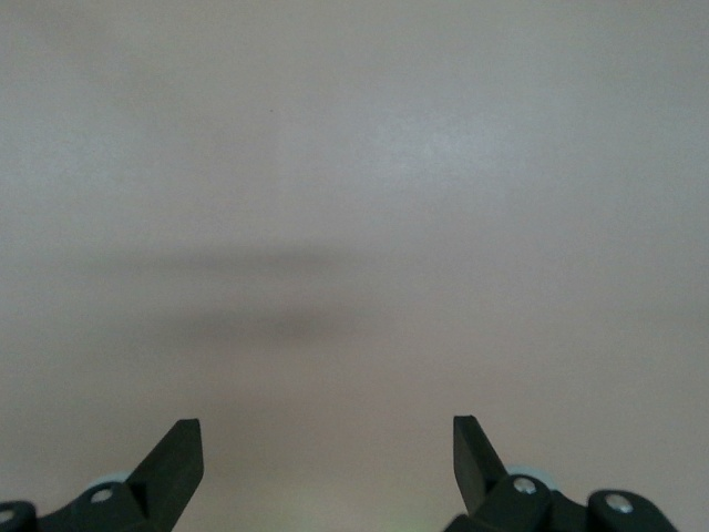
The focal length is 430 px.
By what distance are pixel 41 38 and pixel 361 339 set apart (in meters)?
0.583

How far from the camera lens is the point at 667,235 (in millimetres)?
582

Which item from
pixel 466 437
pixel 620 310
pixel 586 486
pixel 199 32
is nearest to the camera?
pixel 466 437

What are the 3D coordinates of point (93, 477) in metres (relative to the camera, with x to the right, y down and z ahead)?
(-0.404, 0.321, 0.651)

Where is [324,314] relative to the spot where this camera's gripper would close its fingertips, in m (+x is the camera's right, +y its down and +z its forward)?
(-0.036, 0.006, 0.442)

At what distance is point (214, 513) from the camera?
65.9 cm

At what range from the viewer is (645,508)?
94 mm

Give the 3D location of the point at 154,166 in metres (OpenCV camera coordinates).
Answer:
(-0.275, -0.137, 0.578)

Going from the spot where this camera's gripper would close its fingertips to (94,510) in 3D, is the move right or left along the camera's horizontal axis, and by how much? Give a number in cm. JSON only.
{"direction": "left", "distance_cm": 5.0}

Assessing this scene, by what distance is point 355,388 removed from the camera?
2.044 ft

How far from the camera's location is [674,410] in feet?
2.037

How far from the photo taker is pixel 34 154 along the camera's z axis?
0.577 metres

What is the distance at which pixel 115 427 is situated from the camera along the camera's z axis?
2.093 ft

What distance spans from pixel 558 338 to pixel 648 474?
0.854 ft

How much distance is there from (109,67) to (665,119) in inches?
28.94

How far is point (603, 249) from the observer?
587mm

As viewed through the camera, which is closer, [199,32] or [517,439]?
[199,32]

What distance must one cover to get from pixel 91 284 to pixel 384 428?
1.546 ft

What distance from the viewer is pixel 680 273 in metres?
0.589

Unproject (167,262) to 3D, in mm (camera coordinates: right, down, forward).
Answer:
(-265, -8, 598)

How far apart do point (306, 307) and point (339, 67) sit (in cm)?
32.4

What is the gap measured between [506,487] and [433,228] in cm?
49.6

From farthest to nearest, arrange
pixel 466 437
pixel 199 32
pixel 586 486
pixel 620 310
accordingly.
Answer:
pixel 586 486
pixel 620 310
pixel 199 32
pixel 466 437

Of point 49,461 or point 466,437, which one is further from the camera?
point 49,461

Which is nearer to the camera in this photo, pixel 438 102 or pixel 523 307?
pixel 438 102

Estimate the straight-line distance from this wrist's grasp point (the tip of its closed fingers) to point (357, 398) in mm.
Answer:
480

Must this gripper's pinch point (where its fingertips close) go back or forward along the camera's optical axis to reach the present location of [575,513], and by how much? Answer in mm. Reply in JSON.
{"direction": "back", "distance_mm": 62}
